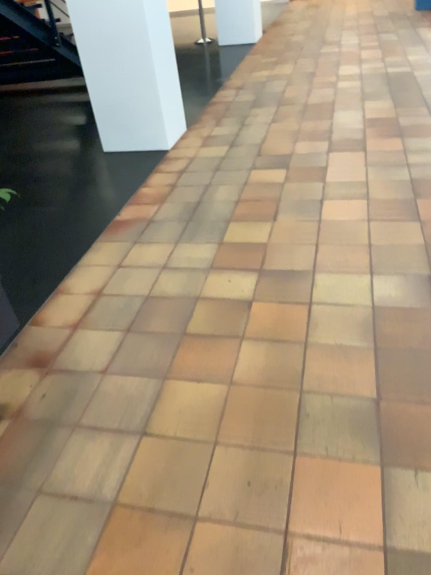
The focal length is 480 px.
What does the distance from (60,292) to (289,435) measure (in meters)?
1.37

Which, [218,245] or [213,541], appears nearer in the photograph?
[213,541]

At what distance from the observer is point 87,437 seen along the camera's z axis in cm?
162

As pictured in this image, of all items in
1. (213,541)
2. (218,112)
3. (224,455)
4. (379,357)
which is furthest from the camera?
(218,112)

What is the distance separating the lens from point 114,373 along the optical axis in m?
1.86

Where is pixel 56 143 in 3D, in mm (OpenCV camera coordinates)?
(-1457, -1264, 4445)

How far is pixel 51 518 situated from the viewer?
1396 millimetres

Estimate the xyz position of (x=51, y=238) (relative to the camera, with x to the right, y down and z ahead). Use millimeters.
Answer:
(-968, -257, 2873)

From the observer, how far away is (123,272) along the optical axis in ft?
8.05

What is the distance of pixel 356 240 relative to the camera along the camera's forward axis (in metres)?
2.45

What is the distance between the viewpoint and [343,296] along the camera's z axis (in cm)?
208

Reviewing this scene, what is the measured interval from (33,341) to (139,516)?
39.2 inches

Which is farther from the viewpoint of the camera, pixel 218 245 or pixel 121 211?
pixel 121 211

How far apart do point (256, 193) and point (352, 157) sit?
2.67 ft

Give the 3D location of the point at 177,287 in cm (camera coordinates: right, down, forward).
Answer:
(-18, 3, 229)

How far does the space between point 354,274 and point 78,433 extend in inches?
53.6

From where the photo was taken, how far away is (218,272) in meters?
2.35

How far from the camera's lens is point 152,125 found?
3781 mm

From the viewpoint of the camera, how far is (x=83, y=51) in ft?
11.8

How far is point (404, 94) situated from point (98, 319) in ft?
12.4

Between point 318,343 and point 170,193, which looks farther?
point 170,193

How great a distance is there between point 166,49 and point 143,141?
0.70m

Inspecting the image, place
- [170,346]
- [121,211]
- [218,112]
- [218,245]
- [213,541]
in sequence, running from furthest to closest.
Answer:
1. [218,112]
2. [121,211]
3. [218,245]
4. [170,346]
5. [213,541]
